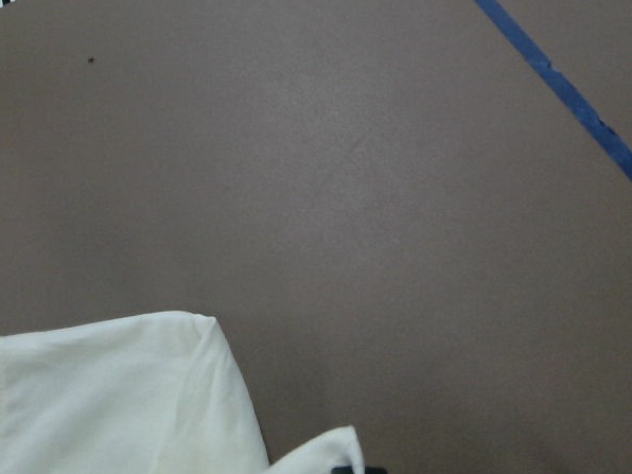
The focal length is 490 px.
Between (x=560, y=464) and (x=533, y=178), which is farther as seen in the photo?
(x=533, y=178)

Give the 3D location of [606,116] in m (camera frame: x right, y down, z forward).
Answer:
(0.144, -0.060, 0.242)

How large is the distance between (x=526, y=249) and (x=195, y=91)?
19.6cm

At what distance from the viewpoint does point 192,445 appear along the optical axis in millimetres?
213

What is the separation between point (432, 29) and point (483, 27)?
0.03 meters

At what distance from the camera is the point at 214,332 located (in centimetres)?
23.0

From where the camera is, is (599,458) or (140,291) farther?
(140,291)

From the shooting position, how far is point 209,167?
10.32 inches

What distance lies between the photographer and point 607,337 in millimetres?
208

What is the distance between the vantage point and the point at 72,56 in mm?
301

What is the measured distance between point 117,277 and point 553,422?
209 millimetres

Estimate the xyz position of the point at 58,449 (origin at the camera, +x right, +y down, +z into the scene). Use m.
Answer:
(-0.115, 0.095, 0.221)

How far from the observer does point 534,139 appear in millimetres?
243

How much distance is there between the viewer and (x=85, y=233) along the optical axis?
258 mm

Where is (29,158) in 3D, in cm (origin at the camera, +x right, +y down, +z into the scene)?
(-16.3, -4.5, 27.9)

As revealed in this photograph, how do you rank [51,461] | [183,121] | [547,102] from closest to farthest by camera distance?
[51,461]
[547,102]
[183,121]

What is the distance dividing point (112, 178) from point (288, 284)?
0.383 feet

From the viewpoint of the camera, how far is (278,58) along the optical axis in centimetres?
28.0

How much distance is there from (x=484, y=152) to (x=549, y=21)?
89 mm

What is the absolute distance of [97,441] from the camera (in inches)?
8.64

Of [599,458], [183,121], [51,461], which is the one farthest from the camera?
[183,121]

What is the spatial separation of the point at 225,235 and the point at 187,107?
0.273 ft

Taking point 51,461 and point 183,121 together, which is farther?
point 183,121
